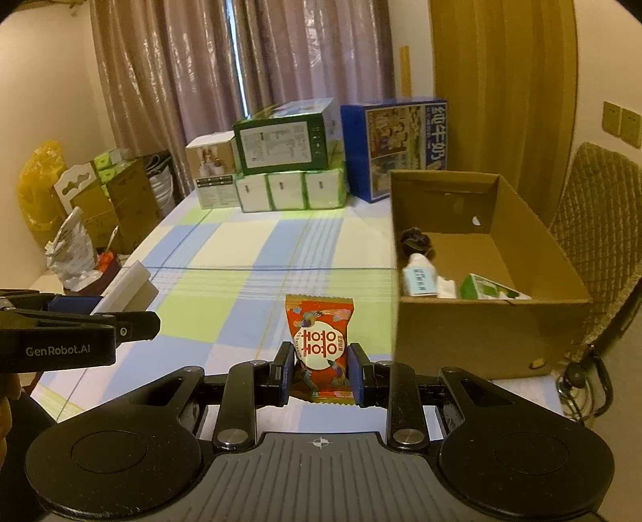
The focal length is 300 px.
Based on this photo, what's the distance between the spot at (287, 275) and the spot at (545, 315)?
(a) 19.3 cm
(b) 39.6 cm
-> b
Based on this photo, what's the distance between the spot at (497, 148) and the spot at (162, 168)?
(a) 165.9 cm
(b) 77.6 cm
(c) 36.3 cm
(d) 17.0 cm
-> a
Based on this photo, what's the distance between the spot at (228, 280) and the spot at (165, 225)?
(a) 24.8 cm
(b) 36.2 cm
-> b
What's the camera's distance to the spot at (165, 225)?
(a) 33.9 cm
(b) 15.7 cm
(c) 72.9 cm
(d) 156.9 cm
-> c
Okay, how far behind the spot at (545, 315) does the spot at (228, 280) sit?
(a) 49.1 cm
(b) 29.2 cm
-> b
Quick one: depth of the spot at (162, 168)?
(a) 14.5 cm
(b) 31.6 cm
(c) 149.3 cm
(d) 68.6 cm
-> c
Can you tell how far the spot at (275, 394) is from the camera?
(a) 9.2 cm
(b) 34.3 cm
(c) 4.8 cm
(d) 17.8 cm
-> a
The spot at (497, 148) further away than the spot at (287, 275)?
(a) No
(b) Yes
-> b
